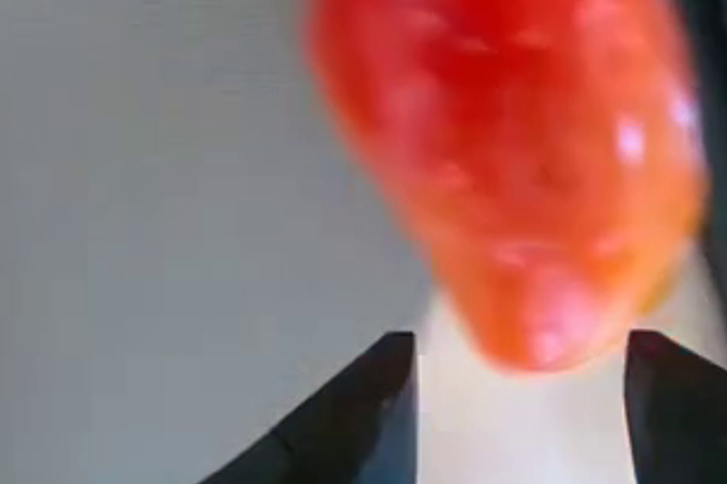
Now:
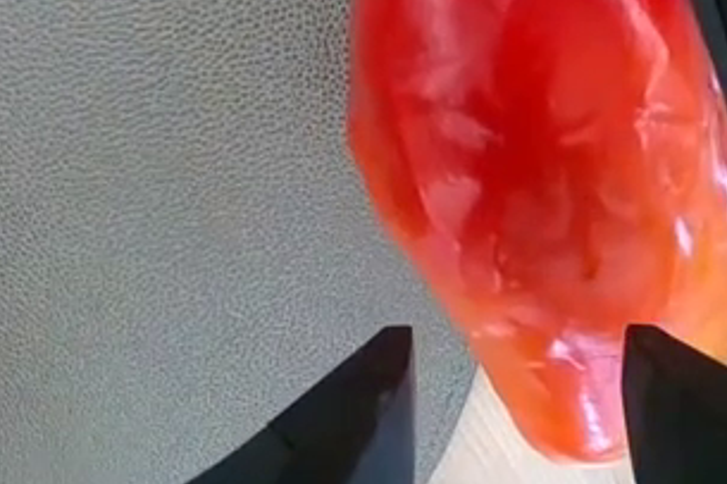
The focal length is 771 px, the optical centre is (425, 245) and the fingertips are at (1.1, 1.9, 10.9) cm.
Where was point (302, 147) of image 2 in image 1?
[261, 64]
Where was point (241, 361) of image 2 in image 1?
[218, 291]
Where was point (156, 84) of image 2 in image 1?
out of view
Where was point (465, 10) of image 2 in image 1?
out of view
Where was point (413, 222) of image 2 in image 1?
[374, 123]
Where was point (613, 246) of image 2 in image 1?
[564, 151]
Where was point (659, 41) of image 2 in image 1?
out of view
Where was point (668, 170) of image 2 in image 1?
[618, 75]
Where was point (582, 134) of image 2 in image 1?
[536, 40]
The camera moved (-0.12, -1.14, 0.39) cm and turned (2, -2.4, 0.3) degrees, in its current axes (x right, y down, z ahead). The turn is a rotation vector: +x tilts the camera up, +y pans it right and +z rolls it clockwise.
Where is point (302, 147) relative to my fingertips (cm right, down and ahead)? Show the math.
Match in image 1: (261, 64)
Lens distortion: small
With the camera's turn undone = (261, 64) rotated by (-2, 2.4, -0.3) degrees = (295, 94)
Shift in y = 94 − 147 = -53 px
Pixels from centre = 94 − 245 = -151 px
Depth = (focal length × move down − pixels from centre × move ahead) ÷ shift = (771 × (-1.14) − (-151) × 0.39) ÷ (-53) = (-878.94 − (-58.89)) ÷ (-53) = -820.05 ÷ (-53) = 15.5 cm
Right of the camera = (x − centre x) × depth ÷ focal length = (302 − 425) × 15.5 ÷ 771 = -2.5 cm
Down from the camera = (y − centre y) × depth ÷ focal length = (147 − 245) × 15.5 ÷ 771 = -2.0 cm
From the fingertips = (right, down, depth) − fingertips = (-2.5, -2.0, 15.5) − (1.1, 1.9, 10.9) = (-3.6, -3.9, 4.6) cm
Between the fingers? no
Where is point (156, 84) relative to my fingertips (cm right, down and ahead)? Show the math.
Match in image 1: out of view, so can't triangulate
Estimated depth ≈ 15.2 cm
Right of the camera = (x − centre x) × depth ÷ focal length = (156 − 425) × 15.2 ÷ 771 = -5.3 cm
Down from the camera = (y − centre y) × depth ÷ focal length = (84 − 245) × 15.2 ÷ 771 = -3.2 cm
From the fingertips = (right, down, depth) − fingertips = (-5.3, -3.2, 15.2) − (1.1, 1.9, 10.9) = (-6.4, -5.1, 4.3) cm
Between the fingers? no
